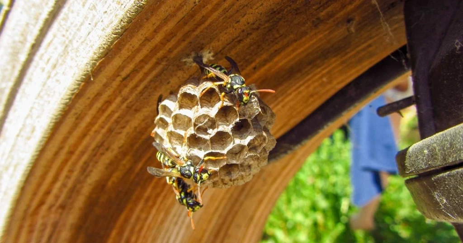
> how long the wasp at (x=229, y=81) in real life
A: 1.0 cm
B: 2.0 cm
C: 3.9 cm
B
